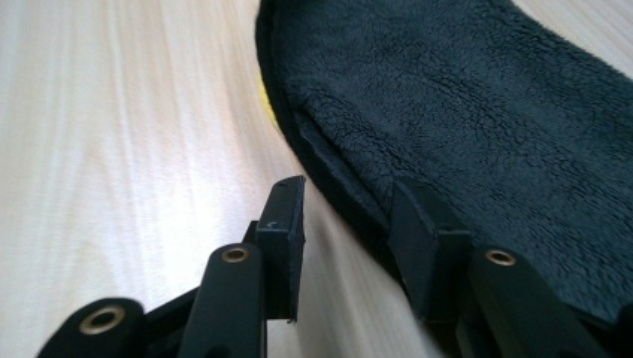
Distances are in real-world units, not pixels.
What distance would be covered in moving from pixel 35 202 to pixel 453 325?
0.154 m

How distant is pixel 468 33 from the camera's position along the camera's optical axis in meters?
0.168

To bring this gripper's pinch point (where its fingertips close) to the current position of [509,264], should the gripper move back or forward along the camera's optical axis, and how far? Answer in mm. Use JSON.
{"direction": "back", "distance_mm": 50}

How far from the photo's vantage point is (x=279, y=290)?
0.072 meters

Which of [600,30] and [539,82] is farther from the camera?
[600,30]

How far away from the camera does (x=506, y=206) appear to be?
103mm

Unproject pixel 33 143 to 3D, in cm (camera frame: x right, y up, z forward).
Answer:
(-11.7, 1.4, 13.4)

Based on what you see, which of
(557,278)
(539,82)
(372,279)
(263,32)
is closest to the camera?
(557,278)

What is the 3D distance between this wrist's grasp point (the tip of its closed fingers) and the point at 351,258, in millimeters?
24

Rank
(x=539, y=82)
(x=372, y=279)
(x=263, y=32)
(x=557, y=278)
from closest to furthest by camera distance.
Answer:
(x=557, y=278), (x=372, y=279), (x=539, y=82), (x=263, y=32)

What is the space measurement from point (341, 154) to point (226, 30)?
0.352ft

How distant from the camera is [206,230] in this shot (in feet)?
0.395

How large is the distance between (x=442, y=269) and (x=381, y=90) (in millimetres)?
95

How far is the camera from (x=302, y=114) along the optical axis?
0.130 metres

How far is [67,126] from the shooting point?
0.139m

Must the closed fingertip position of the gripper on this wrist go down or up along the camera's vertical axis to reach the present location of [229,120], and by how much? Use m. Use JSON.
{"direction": "up", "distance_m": 0.033}

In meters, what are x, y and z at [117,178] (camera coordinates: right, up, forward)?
(-0.079, 0.000, 0.129)

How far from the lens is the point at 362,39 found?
0.164 metres

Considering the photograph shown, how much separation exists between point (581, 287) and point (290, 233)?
3.32 inches

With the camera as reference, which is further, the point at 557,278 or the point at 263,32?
the point at 263,32

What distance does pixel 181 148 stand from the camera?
0.449ft

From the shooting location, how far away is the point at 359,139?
116 millimetres

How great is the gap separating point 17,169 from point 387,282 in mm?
150

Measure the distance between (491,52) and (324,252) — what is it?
131 mm

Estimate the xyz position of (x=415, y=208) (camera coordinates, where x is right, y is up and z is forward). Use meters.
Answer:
(0.023, -0.007, 0.076)

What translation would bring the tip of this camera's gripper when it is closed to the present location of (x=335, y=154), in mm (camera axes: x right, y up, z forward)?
(-2, 15, 5)

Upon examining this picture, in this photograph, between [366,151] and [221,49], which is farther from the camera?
[221,49]
